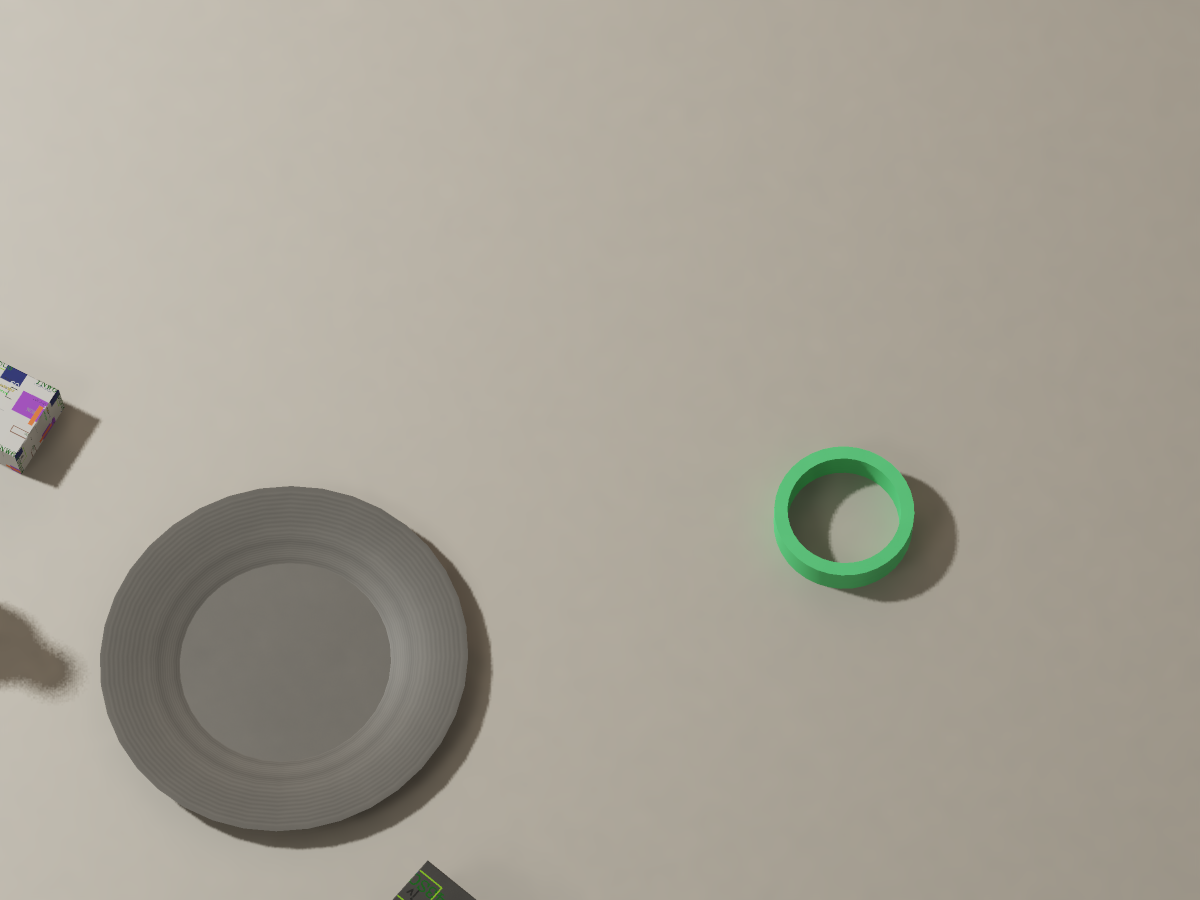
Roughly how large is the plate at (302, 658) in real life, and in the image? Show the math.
Actual size ≈ 24.4 cm
Opposite edges: (100, 658), (467, 658)
Apparent size = 467 - 100 = 367 px
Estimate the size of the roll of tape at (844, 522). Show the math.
Actual size ≈ 9.7 cm
Opposite edges: (844, 447), (844, 588)
Apparent size = 588 - 447 = 141 px
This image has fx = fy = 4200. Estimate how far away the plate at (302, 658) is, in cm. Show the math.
Depth = focal length · actual size / apparent size = 4200 · 24.4 / 367 = 279.2 cm
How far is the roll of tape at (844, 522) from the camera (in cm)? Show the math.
Depth = focal length · actual size / apparent size = 4200 · 9.7 / 141 = 288.9 cm
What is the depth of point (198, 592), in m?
2.82
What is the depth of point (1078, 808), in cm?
275.1
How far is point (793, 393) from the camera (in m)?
2.88
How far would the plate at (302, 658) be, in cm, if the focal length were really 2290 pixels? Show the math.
Depth = focal length · actual size / apparent size = 2290 · 24.4 / 367 = 152.3 cm
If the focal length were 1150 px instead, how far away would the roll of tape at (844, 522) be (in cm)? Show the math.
Depth = focal length · actual size / apparent size = 1150 · 9.7 / 141 = 79.1 cm
